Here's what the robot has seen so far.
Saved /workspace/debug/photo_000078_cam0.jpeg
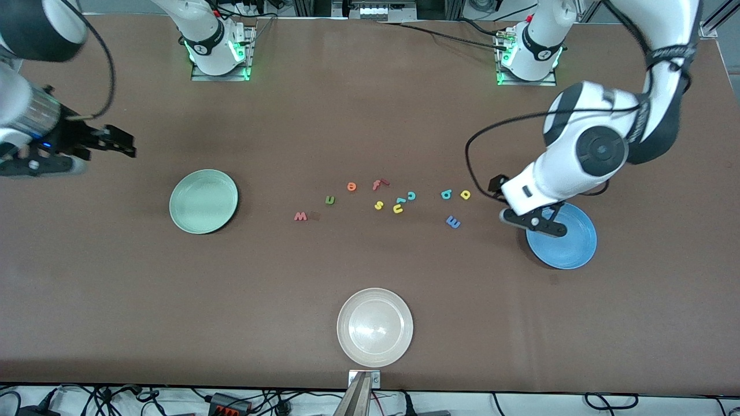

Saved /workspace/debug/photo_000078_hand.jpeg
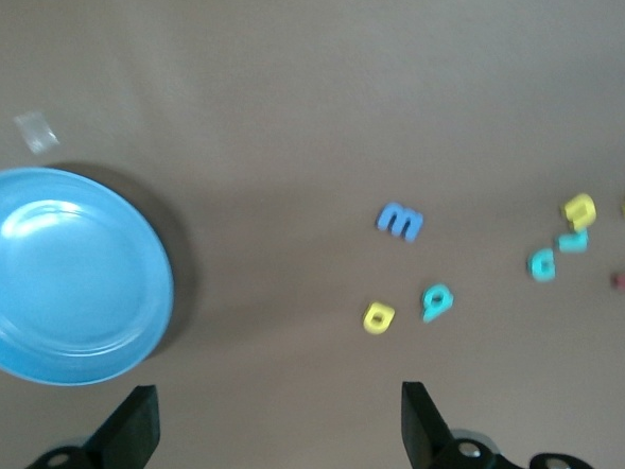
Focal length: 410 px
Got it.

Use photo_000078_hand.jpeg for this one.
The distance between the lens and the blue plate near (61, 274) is 36.4 centimetres.
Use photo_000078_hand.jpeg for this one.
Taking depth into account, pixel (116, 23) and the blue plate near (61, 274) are 21.8 centimetres apart.
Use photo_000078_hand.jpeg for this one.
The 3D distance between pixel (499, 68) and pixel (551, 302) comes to 22.5 centimetres.
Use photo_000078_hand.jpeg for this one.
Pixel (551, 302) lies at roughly 39.7 centimetres from the camera.
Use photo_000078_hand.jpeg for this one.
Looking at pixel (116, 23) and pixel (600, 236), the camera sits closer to pixel (116, 23).
